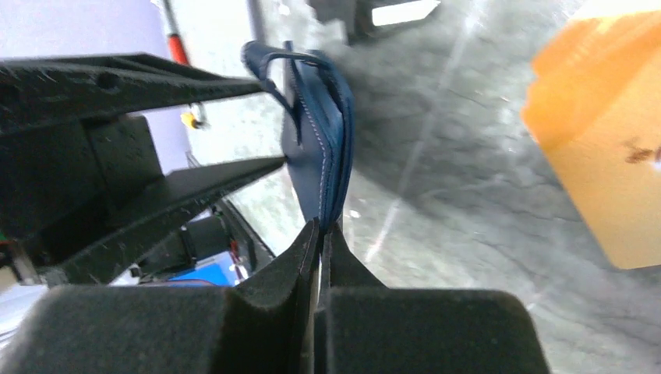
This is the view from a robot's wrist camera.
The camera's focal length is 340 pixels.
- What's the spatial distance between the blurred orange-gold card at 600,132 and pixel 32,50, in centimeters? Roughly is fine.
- About 77 centimeters
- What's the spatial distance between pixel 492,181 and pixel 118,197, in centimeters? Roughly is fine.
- About 18 centimeters
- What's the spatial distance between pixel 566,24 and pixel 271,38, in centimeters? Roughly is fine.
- About 20 centimeters
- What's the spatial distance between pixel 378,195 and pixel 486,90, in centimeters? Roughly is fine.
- About 9 centimeters
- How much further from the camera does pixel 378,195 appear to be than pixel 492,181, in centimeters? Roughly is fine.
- About 6 centimeters
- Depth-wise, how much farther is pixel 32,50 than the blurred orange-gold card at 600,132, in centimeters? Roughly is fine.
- About 46 centimeters
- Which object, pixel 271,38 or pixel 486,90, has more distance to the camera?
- Pixel 271,38
